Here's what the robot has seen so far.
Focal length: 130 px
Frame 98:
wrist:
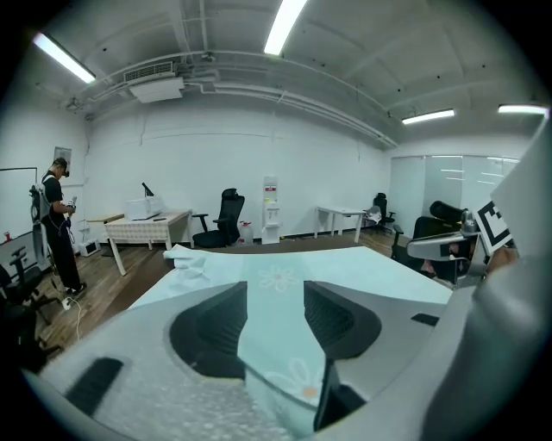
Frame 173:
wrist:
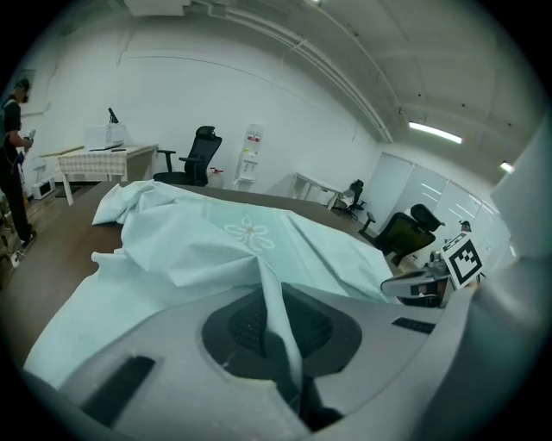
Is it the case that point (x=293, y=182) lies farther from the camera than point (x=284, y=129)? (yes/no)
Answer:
yes
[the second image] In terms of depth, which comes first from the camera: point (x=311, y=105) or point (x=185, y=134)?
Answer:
point (x=185, y=134)
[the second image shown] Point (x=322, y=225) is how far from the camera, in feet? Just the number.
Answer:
1.8
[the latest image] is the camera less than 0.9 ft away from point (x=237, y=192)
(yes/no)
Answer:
no
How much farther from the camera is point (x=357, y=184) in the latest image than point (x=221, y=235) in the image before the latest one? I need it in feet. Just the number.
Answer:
6.3
